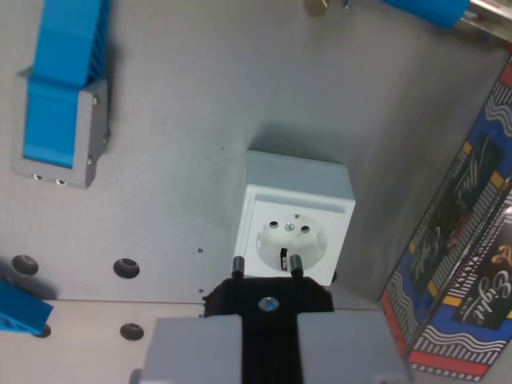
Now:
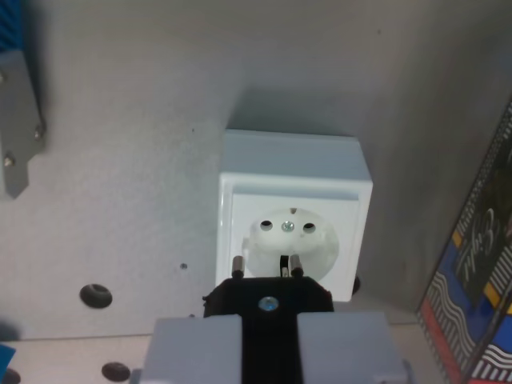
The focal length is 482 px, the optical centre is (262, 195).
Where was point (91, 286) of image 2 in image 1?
[122, 260]
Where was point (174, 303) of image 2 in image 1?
[188, 279]
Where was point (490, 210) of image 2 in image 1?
[438, 228]
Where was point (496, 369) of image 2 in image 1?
[432, 344]
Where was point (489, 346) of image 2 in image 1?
[428, 326]
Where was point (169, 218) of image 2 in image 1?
[194, 212]
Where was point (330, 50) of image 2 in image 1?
[333, 100]
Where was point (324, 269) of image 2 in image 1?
[313, 260]
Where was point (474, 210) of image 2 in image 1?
[427, 227]
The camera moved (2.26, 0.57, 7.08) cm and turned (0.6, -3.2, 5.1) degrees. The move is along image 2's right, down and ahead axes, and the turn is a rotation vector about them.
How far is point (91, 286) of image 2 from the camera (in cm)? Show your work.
In image 1: (122, 260)
Lens distortion: small
Corrected for the turn = (122, 260) rotated by (-0.6, 3.2, -5.1) degrees = (157, 275)
Shift in x = 157 - 91 = 66 px
Pixels from centre = 157 - 262 = -105 px
Depth = (focal length * move right - pixels from centre * move ahead) / shift = (482 * 2.26 - (-105) * 7.08) / 66 = (1089.32 - (-743.4)) / 66 = 1832.72 / 66 = 27.8 cm
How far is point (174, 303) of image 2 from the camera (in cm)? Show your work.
In image 1: (188, 279)
Lens distortion: small
Corrected for the turn = (188, 279) rotated by (-0.6, 3.2, -5.1) degrees = (223, 289)
Shift in x = 223 - 174 = 49 px
Pixels from centre = 223 - 262 = -39 px
Depth = (focal length * move right - pixels from centre * move ahead) / shift = (482 * 2.26 - (-39) * 7.08) / 49 = (1089.32 - (-276.12)) / 49 = 1365.44 / 49 = 27.9 cm
